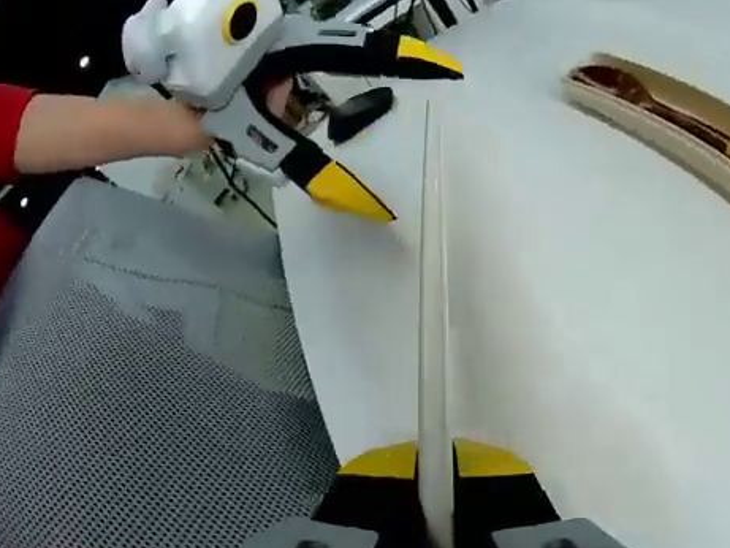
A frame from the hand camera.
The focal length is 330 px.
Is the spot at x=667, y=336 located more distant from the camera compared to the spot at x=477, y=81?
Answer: no
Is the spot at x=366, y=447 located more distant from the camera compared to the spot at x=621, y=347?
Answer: yes
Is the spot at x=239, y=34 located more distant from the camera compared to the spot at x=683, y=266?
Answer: yes
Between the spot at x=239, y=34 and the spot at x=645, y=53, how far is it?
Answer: Approximately 31.9 cm.
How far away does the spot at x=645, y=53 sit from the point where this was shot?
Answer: The camera is 16.9 cm from the spot at x=645, y=53.
